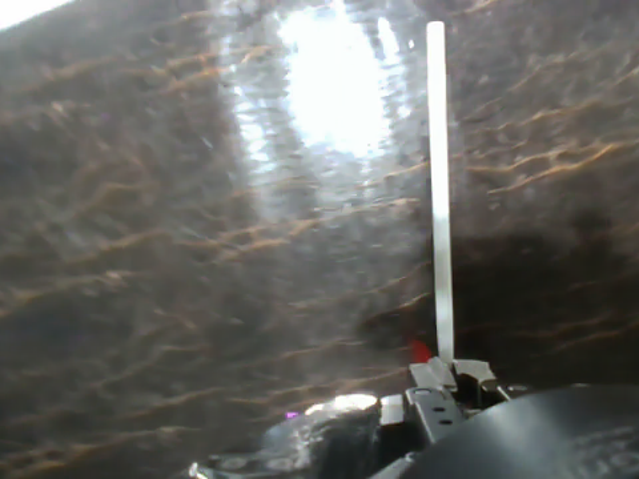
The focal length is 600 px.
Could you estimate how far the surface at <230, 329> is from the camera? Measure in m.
0.535

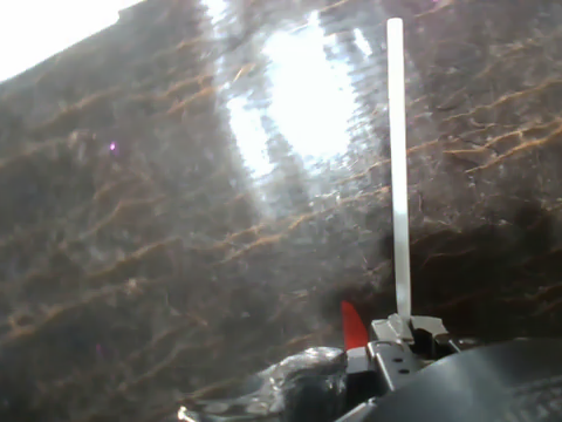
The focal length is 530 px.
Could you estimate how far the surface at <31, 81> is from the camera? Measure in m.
0.516

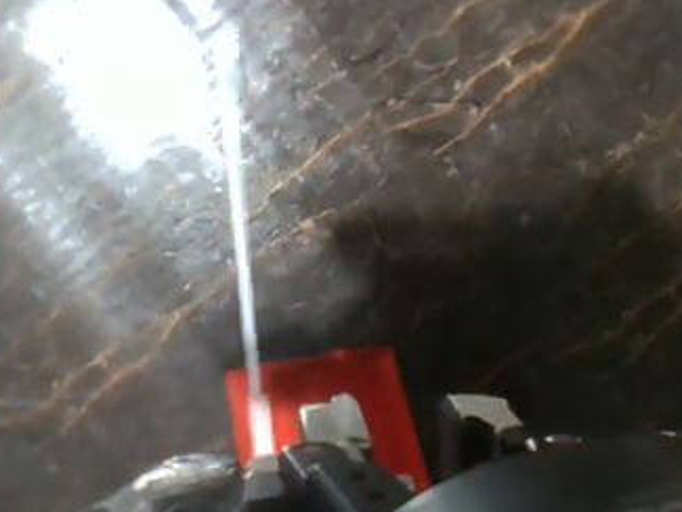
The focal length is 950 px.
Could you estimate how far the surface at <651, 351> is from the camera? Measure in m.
0.521

